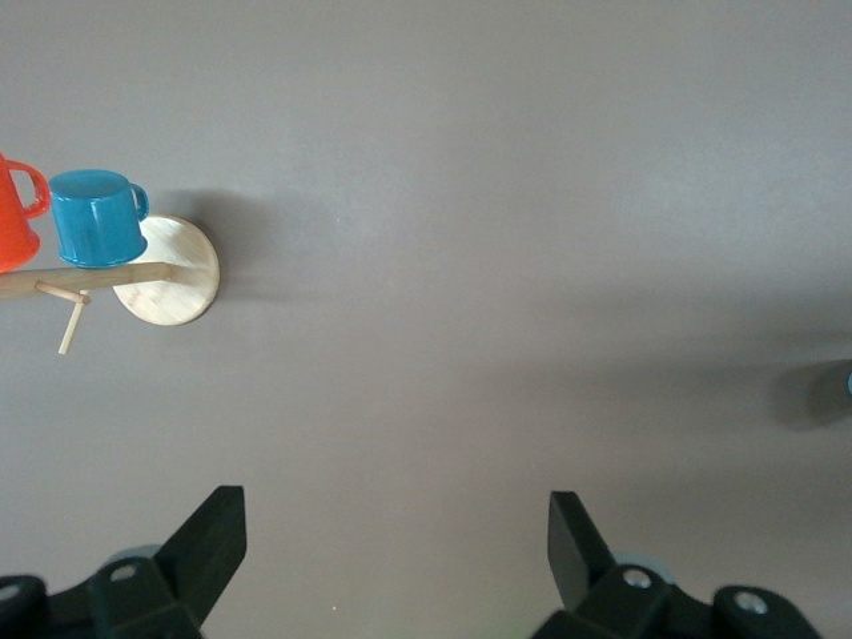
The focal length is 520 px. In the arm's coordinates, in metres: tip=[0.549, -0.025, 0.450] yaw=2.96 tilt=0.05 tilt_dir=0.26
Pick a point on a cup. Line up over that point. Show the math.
Cup: at (99, 207)
Going straight down, the gripper lands at: (438, 336)
Error right in the image ≈ -0.286 m
Error up in the image ≈ 0.138 m
Image right, in the arm's axes = (cos(yaw), sin(yaw)) = (cos(2.96), sin(2.96)) = (-0.984, 0.181)
Image up, in the arm's axes = (-sin(yaw), cos(yaw)) = (-0.181, -0.984)
Move = error right × image right + error up × image up = -0.286 × (-0.984, 0.181) + 0.138 × (-0.181, -0.984) = (0.256, -0.188) m
Target = tip + move = (0.549, -0.025) + (0.256, -0.188) = (0.805, -0.213) m
Distance to move = √(0.256² + (-0.188)²) = 0.318 m
Already lined up (within 0.02 m)? 0.318 ≥ 0.02, so no
